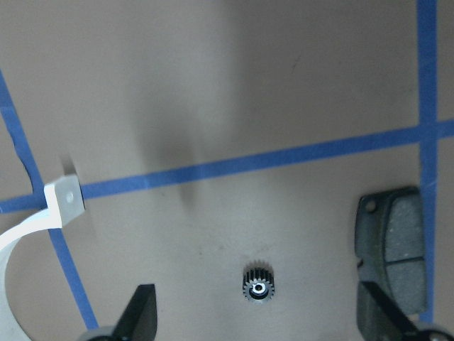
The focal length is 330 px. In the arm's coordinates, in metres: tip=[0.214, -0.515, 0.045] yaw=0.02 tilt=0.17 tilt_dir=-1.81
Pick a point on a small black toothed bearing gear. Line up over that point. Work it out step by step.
Small black toothed bearing gear: at (257, 278)
Going straight down, the gripper lands at: (252, 234)
Error right in the image ≈ 0.003 m
Error up in the image ≈ -0.029 m
Image right, in the arm's axes = (cos(yaw), sin(yaw)) = (cos(0.02), sin(0.02)) = (1.000, 0.020)
Image up, in the arm's axes = (-sin(yaw), cos(yaw)) = (-0.020, 1.000)
Move = error right × image right + error up × image up = 0.003 × (1.000, 0.020) + (-0.029) × (-0.020, 1.000) = (0.004, -0.029) m
New position = tip + move = (0.214, -0.515) + (0.004, -0.029) = (0.218, -0.544) m
Distance to move = √(0.004² + (-0.029)²) = 0.029 m
Lined up to begin with (within 0.02 m)? 0.029 ≥ 0.02, so no
